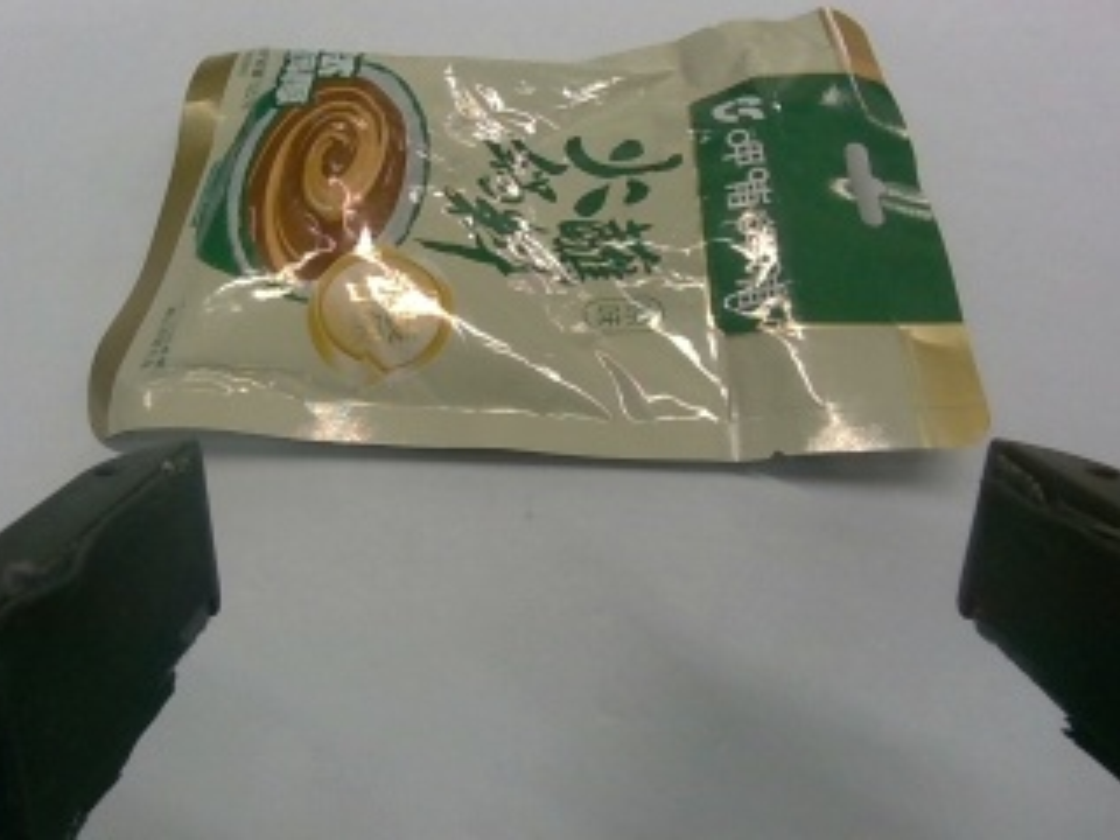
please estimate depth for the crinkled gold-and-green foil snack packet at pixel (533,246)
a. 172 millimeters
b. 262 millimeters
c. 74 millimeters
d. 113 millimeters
a
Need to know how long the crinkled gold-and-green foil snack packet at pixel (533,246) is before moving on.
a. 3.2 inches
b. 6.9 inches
b
